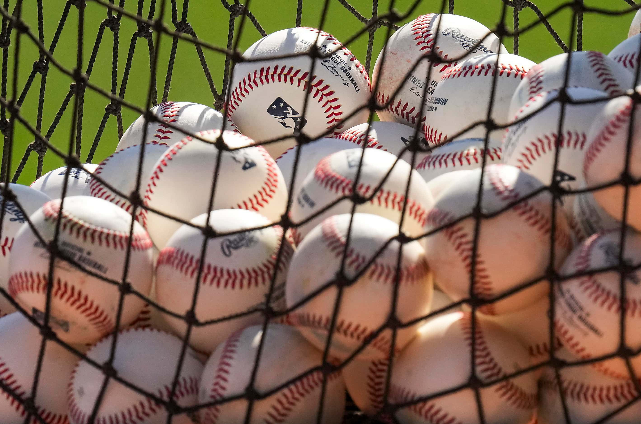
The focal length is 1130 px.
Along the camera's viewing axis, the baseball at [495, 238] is 56.0 centimeters out.
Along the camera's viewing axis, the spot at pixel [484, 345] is 56.8 centimeters out.
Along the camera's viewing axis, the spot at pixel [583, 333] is 54.4 centimeters out.
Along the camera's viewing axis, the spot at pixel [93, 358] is 60.7 centimeters out.
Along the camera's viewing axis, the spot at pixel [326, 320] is 56.7 centimeters out.
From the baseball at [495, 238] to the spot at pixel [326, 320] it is 9.4 centimeters.
